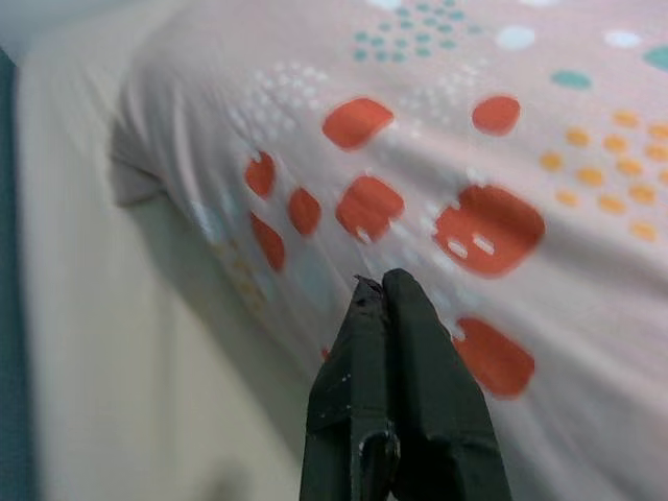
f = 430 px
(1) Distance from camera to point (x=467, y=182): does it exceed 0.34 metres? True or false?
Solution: false
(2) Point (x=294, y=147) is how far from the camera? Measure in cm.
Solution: 23.9 centimetres
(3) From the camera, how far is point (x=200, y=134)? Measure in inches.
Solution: 11.2 inches
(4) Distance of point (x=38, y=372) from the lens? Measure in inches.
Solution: 12.2 inches
